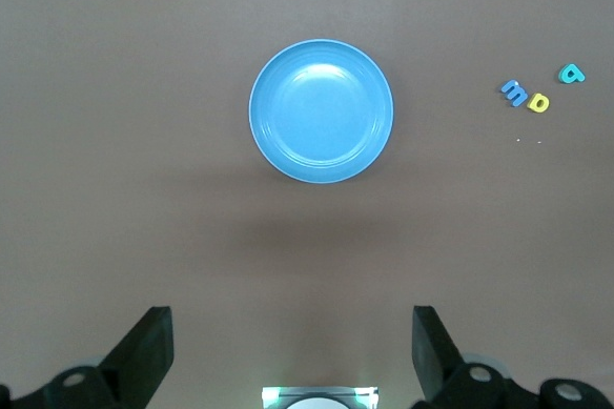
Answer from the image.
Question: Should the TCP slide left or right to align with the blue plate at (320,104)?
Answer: right

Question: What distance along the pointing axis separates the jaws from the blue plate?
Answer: 423 millimeters

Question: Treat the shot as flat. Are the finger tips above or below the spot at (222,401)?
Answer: above

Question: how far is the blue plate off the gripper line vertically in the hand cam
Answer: up 106 millimeters

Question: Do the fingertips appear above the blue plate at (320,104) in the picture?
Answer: no

